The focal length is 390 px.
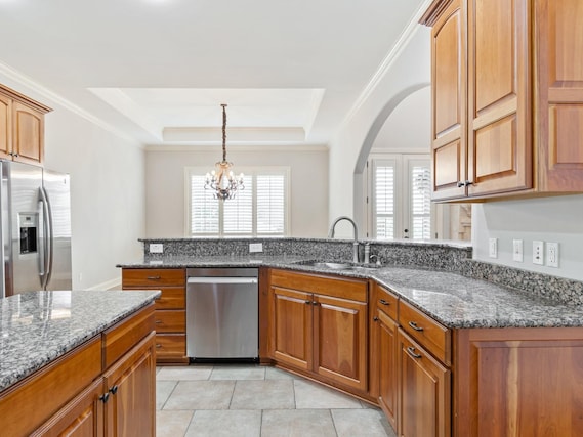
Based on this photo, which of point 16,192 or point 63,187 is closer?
point 16,192

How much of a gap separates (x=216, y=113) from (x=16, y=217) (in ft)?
13.0

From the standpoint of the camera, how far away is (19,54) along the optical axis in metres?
3.38

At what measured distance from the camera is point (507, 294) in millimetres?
1817

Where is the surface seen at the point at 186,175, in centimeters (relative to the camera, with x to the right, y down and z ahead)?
(-215, -89, 794)

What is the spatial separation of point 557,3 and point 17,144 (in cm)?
377

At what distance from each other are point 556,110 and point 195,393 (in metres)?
2.65

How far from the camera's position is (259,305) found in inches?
126

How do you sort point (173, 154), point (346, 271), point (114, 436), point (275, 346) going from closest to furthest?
point (114, 436) → point (346, 271) → point (275, 346) → point (173, 154)

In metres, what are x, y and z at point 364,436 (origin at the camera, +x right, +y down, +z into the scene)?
(0.41, 1.23, 2.21)

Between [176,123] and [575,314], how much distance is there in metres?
6.73

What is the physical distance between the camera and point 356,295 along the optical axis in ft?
8.27

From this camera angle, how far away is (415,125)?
19.7ft

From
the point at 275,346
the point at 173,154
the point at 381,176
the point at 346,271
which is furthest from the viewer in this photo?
the point at 173,154

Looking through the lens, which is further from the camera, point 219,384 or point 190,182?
point 190,182

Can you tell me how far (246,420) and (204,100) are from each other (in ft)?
14.8

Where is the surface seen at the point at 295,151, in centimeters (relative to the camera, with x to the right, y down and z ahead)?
(8, -137, 803)

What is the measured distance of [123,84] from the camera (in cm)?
411

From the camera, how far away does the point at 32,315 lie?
1340 millimetres

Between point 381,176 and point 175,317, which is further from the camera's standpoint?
point 381,176

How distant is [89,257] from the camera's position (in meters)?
5.41

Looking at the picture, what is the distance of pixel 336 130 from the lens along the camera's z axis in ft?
21.2

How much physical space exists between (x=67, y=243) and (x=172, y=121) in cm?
391
